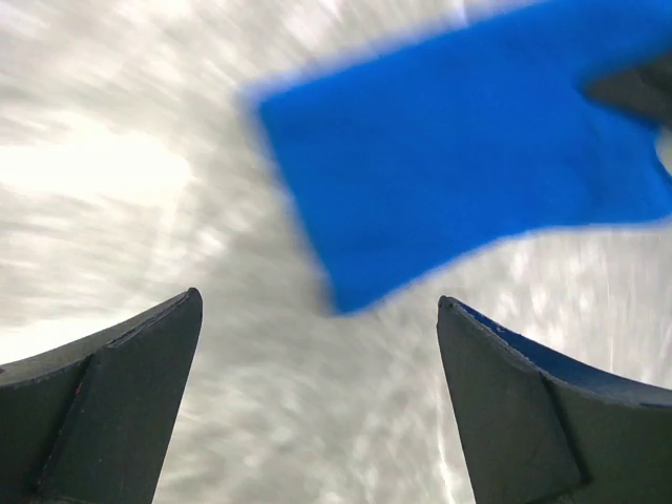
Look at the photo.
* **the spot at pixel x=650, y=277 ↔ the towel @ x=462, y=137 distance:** 11.3 in
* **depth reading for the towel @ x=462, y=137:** 12.5 in
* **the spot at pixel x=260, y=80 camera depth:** 11.4 in
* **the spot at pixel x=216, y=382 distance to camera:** 11.8 in
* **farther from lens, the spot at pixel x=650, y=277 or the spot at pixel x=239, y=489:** the spot at pixel x=650, y=277
